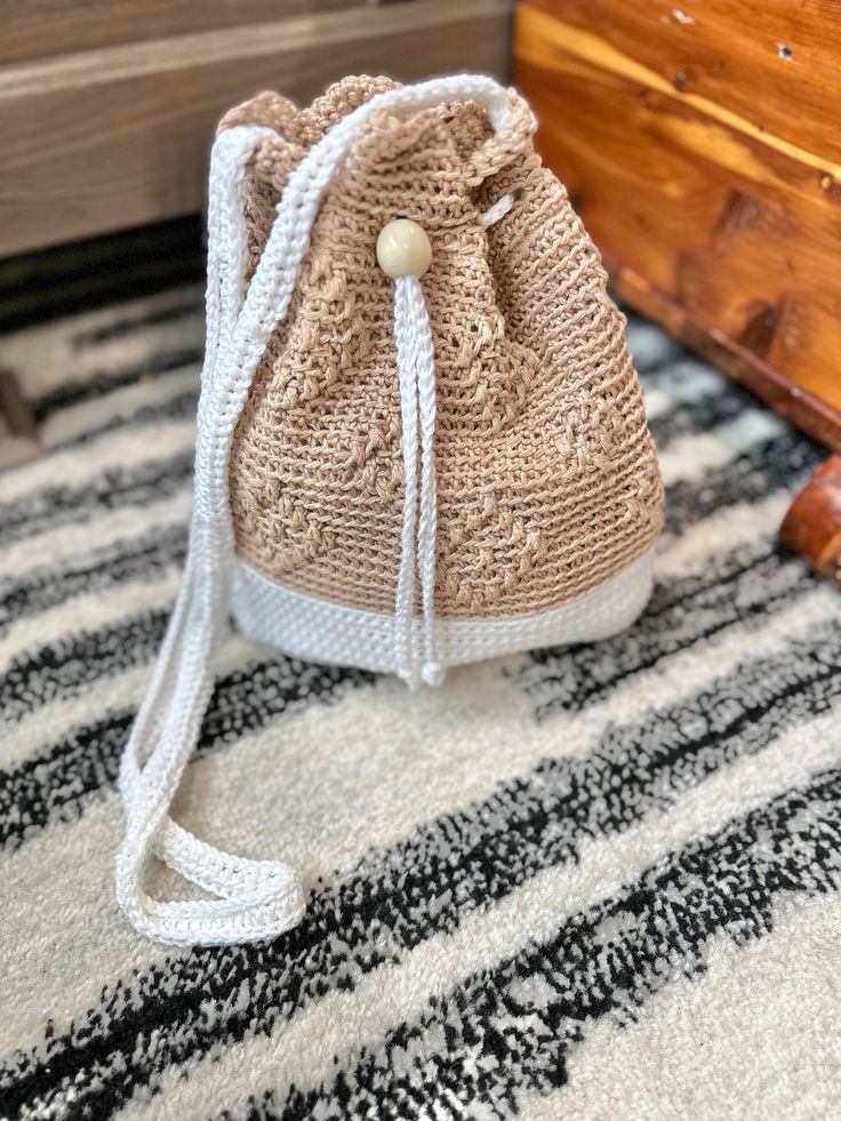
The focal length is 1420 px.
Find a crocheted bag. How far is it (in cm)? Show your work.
Location: (391, 432)
Edges: (240, 939), (487, 82)
Span in pixels = √((487 − 240)² + (939 − 82)²) = 892 px
Actual span ≈ 38.0 cm
Depth = focal length × actual span ÷ span in pixels = 1420 × 38.0 ÷ 892 = 60.5 cm
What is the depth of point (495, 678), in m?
0.70
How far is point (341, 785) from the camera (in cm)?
66.0
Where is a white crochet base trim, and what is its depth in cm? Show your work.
Location: (454, 638)
Edges: (241, 627), (635, 617)
Span in pixels = √((635 − 241)² + (627 − 617)²) = 394 px
Actual span ≈ 18.5 cm
Depth = focal length × actual span ÷ span in pixels = 1420 × 18.5 ÷ 394 = 66.7 cm
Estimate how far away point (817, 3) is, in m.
0.67
